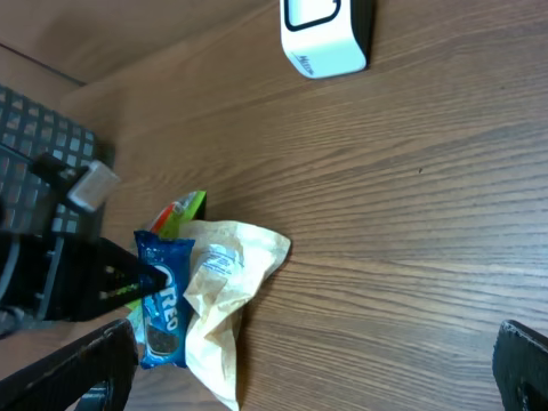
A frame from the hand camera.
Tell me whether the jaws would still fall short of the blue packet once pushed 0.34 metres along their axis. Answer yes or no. No.
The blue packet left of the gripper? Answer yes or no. Yes.
